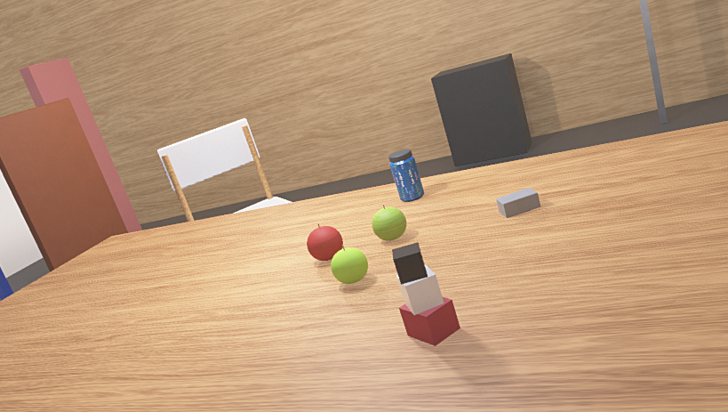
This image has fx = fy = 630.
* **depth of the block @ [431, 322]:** 87 centimetres
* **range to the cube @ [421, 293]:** 87 centimetres
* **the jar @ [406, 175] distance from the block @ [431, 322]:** 69 centimetres
